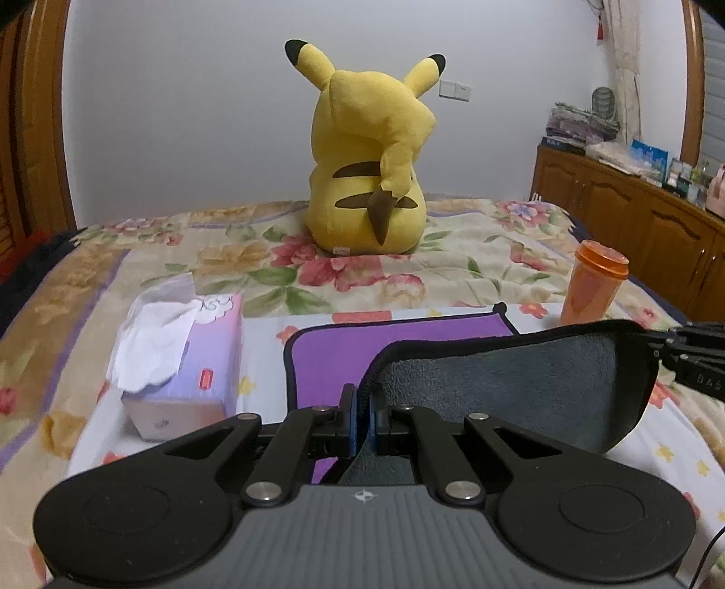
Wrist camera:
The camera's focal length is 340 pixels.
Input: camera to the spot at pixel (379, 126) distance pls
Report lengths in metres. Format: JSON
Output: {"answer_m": 0.492}
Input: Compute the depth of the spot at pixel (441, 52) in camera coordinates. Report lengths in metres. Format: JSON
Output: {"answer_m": 1.234}
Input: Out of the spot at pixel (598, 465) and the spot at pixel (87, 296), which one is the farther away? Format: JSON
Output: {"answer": "spot at pixel (87, 296)"}
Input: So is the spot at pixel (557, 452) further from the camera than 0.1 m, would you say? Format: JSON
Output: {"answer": false}
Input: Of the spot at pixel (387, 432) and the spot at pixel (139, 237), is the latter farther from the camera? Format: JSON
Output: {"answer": true}
